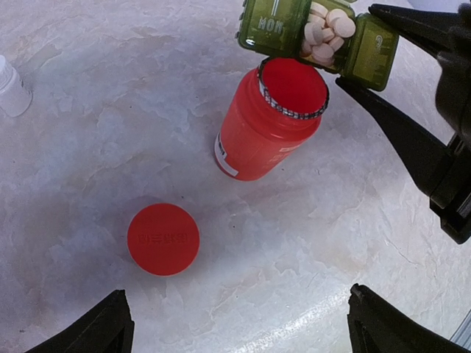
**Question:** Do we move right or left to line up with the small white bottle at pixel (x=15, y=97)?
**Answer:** Left.

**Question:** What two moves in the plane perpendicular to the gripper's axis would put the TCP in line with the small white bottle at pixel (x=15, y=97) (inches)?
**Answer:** Left: 7.6 in / up: 3.1 in.

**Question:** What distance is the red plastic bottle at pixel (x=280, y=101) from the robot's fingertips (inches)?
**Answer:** Around 3.8 in.

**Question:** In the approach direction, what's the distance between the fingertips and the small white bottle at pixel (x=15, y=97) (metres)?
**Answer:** Around 0.114 m.

